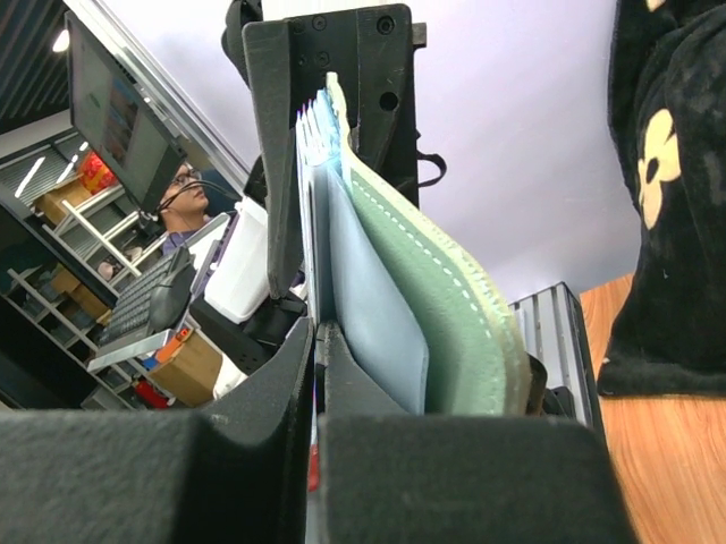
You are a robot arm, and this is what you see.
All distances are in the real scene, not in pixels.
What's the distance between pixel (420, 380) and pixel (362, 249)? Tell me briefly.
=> Pixel (420, 380) and pixel (362, 249) sit about 3.2 centimeters from each other.
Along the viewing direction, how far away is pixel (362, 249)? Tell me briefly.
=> Looking through the camera, pixel (362, 249) is about 11.5 centimeters away.
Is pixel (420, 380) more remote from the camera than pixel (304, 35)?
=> no
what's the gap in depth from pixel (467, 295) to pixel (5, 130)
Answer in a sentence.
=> Subtracting the depth of pixel (467, 295) from that of pixel (5, 130) gives 381.9 centimeters.
